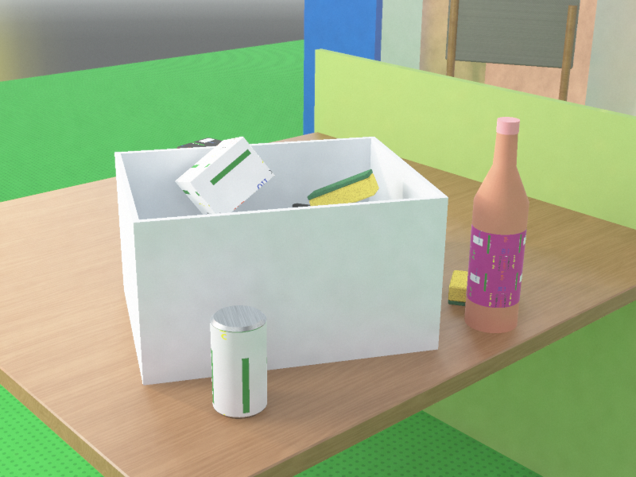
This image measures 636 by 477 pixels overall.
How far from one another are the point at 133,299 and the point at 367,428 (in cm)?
35.6

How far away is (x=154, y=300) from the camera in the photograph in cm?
116.3

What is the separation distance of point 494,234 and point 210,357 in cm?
41.7

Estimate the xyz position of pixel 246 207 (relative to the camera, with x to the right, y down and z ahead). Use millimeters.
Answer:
(-111, -49, 1466)

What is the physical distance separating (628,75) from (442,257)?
313.8 centimetres

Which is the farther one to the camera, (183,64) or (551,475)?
(183,64)

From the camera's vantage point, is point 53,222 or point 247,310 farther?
point 53,222

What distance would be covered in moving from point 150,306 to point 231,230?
0.14m

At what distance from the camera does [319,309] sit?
122.9cm

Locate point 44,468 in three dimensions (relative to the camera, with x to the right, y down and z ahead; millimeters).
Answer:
(-595, 500, 2060)

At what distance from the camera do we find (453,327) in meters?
1.36

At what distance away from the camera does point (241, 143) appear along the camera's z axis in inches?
49.81

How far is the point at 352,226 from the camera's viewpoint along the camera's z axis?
1198mm

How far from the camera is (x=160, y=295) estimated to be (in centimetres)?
116.2

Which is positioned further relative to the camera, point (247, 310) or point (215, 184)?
point (215, 184)

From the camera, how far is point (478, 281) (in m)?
1.33

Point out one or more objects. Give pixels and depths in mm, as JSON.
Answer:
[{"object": "bottle", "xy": [498, 238], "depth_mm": 1296}, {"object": "sponge", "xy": [346, 190], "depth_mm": 1319}]

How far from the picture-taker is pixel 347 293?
4.041 ft
